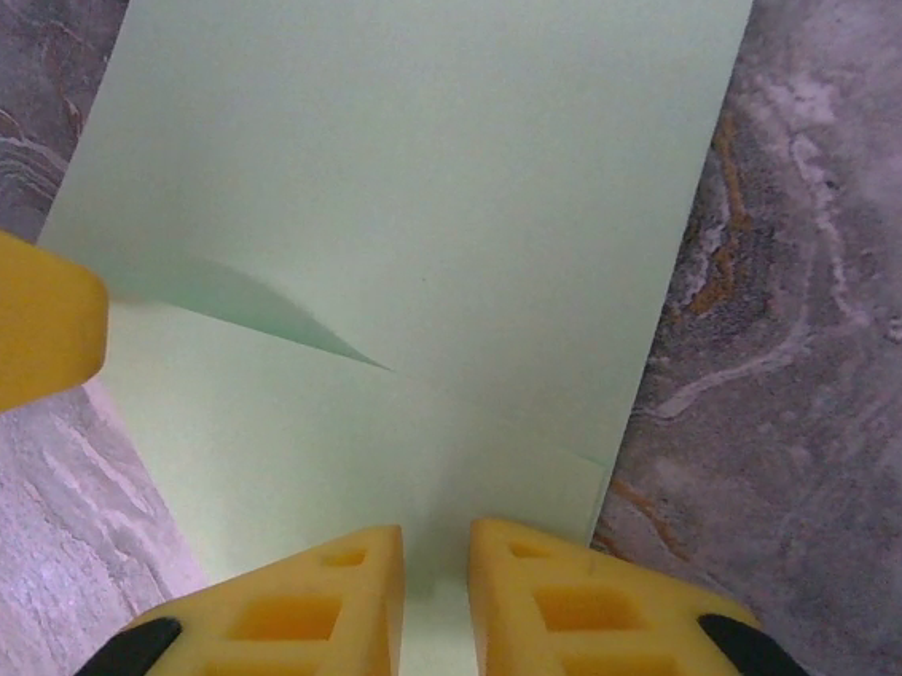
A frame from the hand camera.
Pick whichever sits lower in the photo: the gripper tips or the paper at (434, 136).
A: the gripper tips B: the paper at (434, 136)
A
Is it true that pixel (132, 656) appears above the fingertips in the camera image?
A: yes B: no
B
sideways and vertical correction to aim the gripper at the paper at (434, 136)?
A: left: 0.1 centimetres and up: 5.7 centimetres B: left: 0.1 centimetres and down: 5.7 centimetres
A
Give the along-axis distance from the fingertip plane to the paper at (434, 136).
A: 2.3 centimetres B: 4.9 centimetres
A
